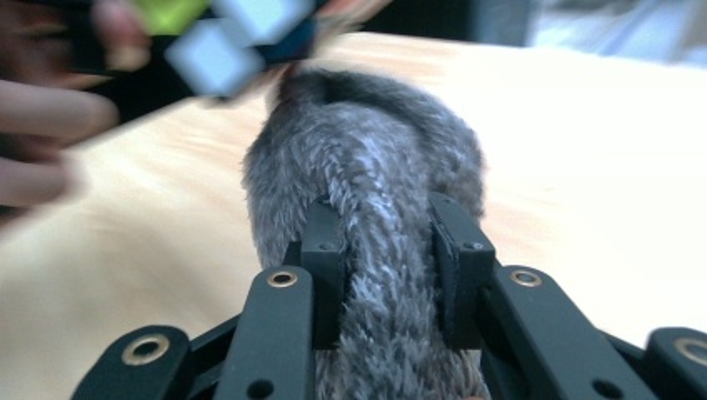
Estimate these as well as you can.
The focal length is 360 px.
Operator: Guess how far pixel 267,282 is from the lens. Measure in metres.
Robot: About 0.069 m
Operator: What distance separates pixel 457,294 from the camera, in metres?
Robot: About 0.076 m
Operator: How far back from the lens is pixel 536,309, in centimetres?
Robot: About 6.2 cm
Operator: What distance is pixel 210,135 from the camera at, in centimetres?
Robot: About 37.0 cm
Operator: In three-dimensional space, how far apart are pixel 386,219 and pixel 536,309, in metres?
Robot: About 0.034 m
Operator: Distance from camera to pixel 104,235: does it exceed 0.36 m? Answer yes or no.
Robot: No
